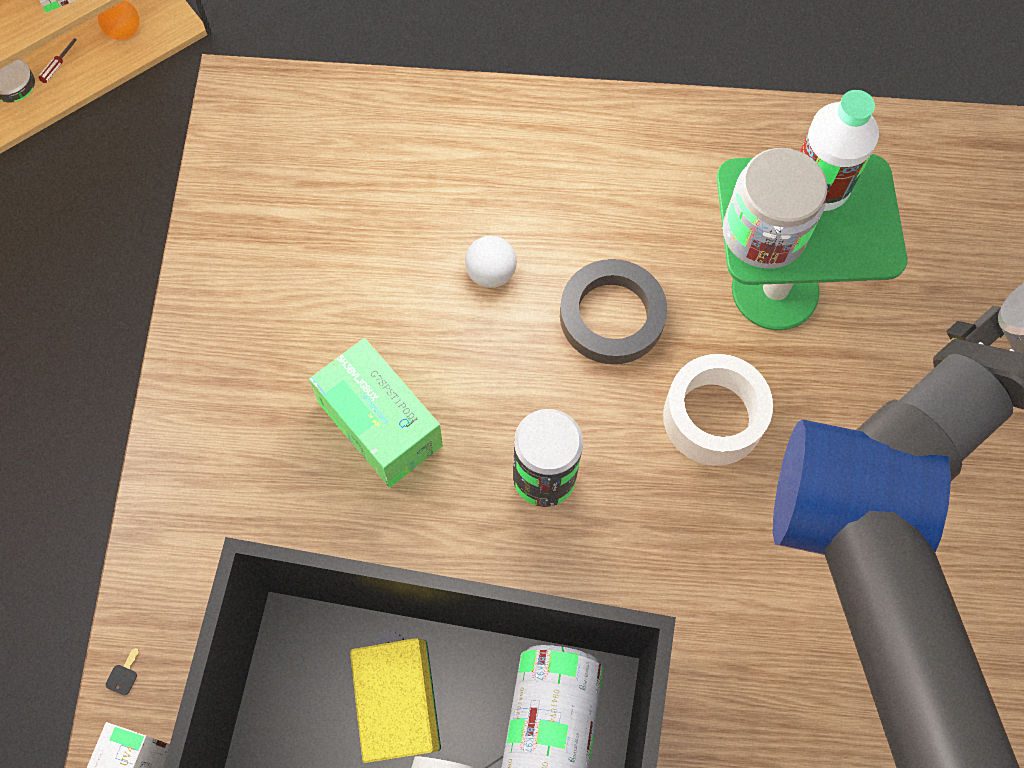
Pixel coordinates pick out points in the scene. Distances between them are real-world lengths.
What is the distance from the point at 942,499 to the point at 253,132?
903 mm

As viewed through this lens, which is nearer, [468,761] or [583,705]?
[583,705]

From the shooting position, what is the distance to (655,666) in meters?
1.037

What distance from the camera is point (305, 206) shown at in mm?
1388

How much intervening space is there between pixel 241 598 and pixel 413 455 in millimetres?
228

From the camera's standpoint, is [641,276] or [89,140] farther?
[89,140]

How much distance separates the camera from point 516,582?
4.046 feet

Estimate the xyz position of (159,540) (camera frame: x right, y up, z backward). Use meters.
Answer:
(-0.360, -0.160, -1.245)

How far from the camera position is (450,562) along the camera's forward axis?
124.0cm

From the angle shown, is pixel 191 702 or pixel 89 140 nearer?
pixel 191 702

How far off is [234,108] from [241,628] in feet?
2.072

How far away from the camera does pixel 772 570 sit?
124.0 cm

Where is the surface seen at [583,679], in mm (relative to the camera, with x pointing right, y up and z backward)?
(63, -259, -1068)

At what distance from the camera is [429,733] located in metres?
1.127

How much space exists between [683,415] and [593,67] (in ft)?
4.352

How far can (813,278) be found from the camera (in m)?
1.171

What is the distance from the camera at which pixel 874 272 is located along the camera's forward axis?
46.22 inches
